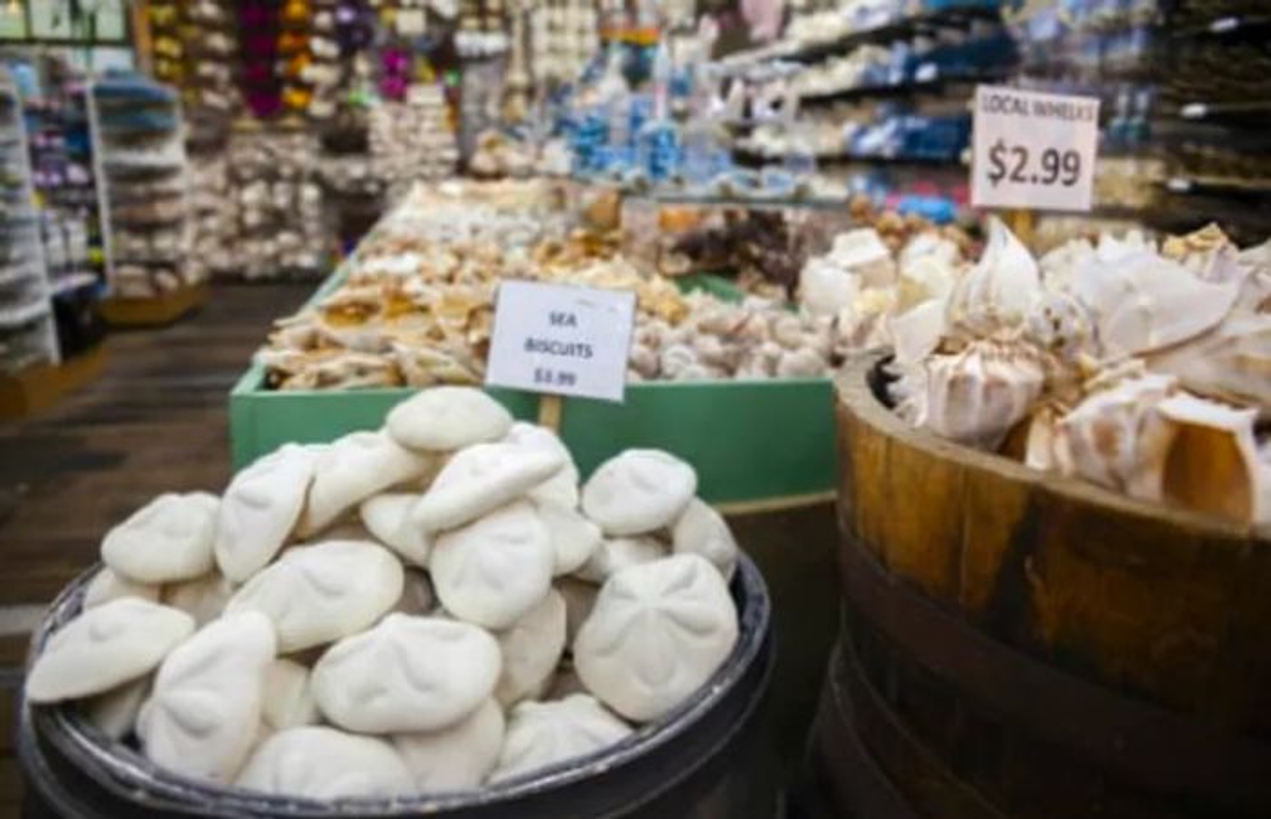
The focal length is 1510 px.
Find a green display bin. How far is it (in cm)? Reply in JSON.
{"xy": [670, 418], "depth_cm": 158.0}
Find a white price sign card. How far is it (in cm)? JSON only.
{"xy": [561, 340], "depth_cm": 138.8}
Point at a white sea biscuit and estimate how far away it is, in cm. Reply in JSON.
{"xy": [407, 676], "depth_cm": 95.2}
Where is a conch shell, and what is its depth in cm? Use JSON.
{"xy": [1162, 447], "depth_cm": 91.1}
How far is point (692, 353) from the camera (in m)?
1.666
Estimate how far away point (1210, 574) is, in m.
0.857
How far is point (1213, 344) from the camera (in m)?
0.995
